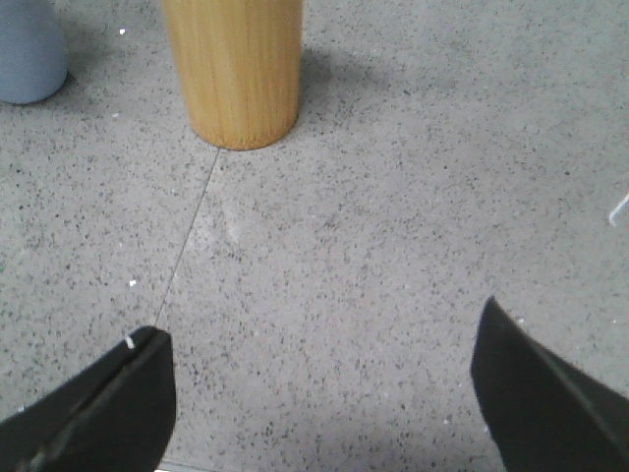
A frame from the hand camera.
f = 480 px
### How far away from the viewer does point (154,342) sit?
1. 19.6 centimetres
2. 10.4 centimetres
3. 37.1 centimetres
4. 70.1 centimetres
2

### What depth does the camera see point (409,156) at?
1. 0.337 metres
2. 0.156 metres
1

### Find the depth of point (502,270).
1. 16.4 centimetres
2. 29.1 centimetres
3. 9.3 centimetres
2

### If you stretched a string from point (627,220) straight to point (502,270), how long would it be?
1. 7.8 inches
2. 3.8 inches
2

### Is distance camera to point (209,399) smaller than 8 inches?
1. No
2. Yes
1

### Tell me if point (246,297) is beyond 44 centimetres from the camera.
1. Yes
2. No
2

